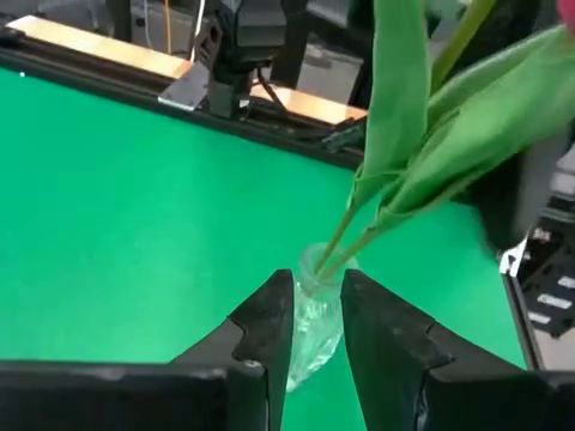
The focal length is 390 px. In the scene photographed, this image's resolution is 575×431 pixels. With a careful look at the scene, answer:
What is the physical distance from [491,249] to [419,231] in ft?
0.287

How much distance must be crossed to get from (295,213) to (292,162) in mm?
94

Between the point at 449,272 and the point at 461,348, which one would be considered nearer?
the point at 461,348

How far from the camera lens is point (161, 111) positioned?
0.504 meters

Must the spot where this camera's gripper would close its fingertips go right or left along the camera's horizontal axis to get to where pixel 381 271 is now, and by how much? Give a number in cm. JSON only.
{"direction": "right", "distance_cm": 8.8}

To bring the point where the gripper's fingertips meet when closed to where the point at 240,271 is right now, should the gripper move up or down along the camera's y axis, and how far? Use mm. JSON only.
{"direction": "down", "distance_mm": 31}

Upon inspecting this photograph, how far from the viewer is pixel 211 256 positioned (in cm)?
35.9

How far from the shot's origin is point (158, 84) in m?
0.536

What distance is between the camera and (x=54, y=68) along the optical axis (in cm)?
50.9

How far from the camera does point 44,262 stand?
31.6 cm

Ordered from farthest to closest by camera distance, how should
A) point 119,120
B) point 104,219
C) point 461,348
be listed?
point 119,120 > point 104,219 > point 461,348

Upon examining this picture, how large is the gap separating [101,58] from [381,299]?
603mm

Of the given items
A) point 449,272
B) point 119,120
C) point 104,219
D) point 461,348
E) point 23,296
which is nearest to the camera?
point 461,348

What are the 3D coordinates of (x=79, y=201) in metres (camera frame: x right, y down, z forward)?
(-0.204, -0.014, 0.372)

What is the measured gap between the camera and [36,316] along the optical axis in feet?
0.926

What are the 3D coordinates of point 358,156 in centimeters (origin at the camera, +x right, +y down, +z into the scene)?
(9.2, -7.7, 51.2)

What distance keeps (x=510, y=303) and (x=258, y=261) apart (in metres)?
0.262

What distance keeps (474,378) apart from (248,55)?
44.4cm

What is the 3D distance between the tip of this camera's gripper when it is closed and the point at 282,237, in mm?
288

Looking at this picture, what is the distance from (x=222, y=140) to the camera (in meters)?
0.497

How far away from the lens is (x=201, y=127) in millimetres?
506

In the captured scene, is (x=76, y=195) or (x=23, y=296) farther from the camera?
(x=76, y=195)

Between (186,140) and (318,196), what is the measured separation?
7.02 inches

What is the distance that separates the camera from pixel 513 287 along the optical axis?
41.9cm

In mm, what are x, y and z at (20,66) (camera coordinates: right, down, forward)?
(-359, -201, 505)

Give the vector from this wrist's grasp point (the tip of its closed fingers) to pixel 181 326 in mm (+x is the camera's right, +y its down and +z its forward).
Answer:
(-90, 68, 194)
